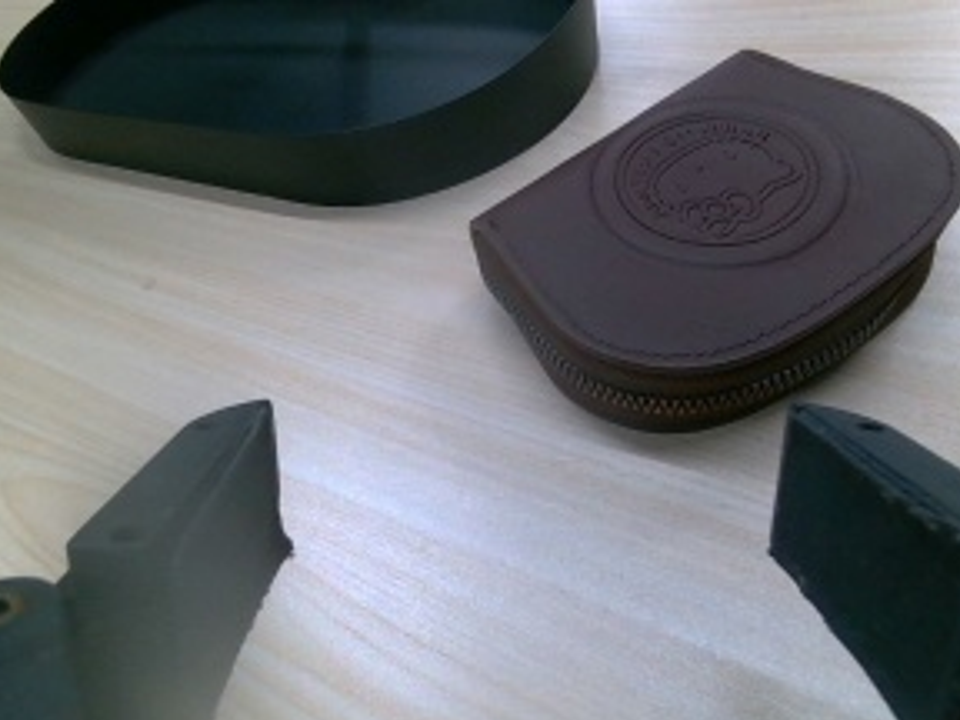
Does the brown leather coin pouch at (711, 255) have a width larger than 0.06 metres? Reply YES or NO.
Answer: YES
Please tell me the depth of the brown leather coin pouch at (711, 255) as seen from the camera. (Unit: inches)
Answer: 6.5 inches, roughly.
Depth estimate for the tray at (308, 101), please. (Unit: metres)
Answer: Around 0.303 metres.
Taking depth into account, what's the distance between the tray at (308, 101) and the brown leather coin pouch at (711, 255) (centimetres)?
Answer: Looks like 20.5 centimetres.
